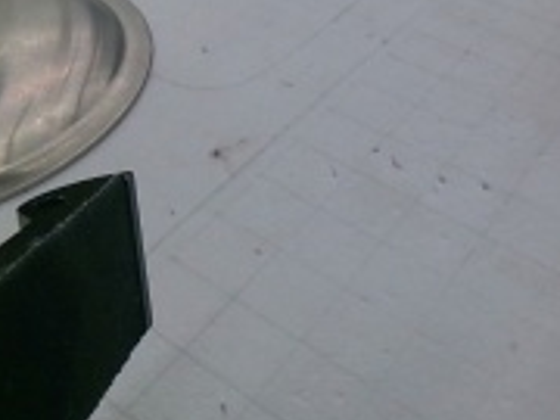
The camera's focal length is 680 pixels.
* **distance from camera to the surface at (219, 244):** 0.206 m
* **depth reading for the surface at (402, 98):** 0.247 m
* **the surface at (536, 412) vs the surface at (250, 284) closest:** the surface at (536, 412)
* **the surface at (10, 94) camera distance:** 0.251 m
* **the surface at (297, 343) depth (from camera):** 0.182 m
